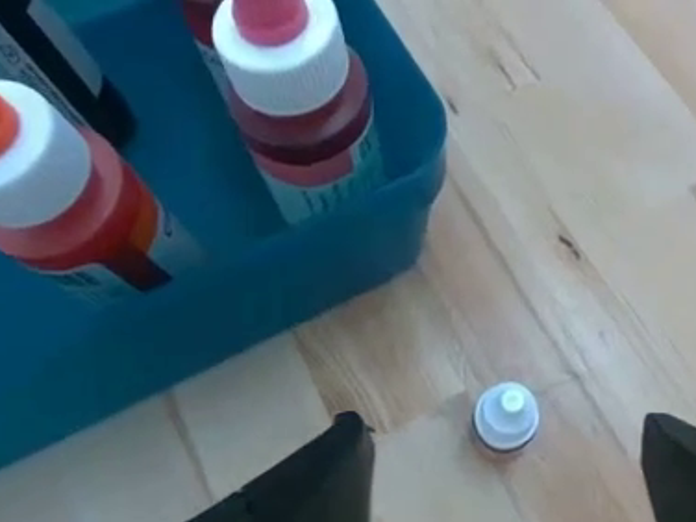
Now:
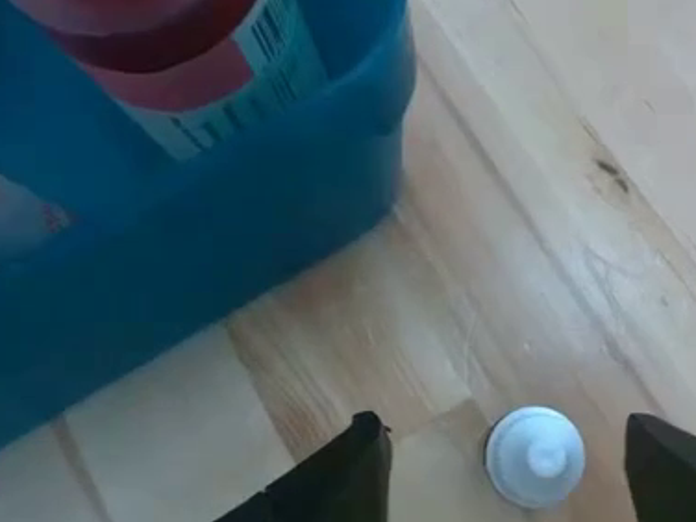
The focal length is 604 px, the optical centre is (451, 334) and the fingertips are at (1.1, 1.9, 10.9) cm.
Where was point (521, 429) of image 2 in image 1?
[500, 394]
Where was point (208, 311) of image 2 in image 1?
[284, 322]
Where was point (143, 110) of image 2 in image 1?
[284, 184]
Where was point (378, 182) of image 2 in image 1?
[413, 242]
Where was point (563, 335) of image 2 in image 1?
[531, 353]
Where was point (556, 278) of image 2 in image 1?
[528, 313]
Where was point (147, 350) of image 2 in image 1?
[243, 342]
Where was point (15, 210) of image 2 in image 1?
[185, 237]
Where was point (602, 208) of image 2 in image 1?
[562, 268]
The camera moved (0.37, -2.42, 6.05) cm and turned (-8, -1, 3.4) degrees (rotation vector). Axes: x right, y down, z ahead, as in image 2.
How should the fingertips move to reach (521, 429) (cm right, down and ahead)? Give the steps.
In image 1: (500, 394)
Lens distortion: small
Corrected for the turn = (500, 394) rotated by (8, 1, -3.4) degrees = (511, 306)
Parallax in y = 306 − 429 = -123 px
Pixels from centre = 306 − 334 = -28 px
Depth = (focal length × move down − pixels from centre × move ahead) ÷ parallax = (604 × (-2.42) − (-28) × 6.05) ÷ (-123) = (-1461.68 − (-169.4)) ÷ (-123) = -1292.28 ÷ (-123) = 10.5 cm
Right of the camera = (x − centre x) × depth ÷ focal length = (521 − 451) × 10.5 ÷ 604 = 1.2 cm
Down from the camera = (y − centre y) × depth ÷ focal length = (429 − 334) × 10.5 ÷ 604 = 1.7 cm
From the fingertips = (right, down, depth) − fingertips = (1.2, 1.7, 10.5) − (1.1, 1.9, 10.9) = (0.1, -0.2, -0.4) cm
Between the fingers? yes
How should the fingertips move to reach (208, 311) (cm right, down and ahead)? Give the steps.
In image 1: (284, 322)
Lens distortion: small
Corrected for the turn = (284, 322) rotated by (8, 1, -3.4) degrees = (291, 247)
Parallax in x = 291 − 208 = 83 px
Pixels from centre = 291 − 451 = -160 px
Depth = (focal length × move right − pixels from centre × move ahead) ÷ parallax = (604 × 0.37 − (-160) × 6.05) ÷ 83 = (223.48 − (-968)) ÷ 83 = 1191.48 ÷ 83 = 14.4 cm
Right of the camera = (x − centre x) × depth ÷ focal length = (208 − 451) × 14.4 ÷ 604 = -5.8 cm
Down from the camera = (y − centre y) × depth ÷ focal length = (311 − 334) × 14.4 ÷ 604 = -0.5 cm
From the fingertips = (right, down, depth) − fingertips = (-5.8, -0.5, 14.4) − (1.1, 1.9, 10.9) = (-6.9, -2.4, 3.5) cm
Between the fingers? no
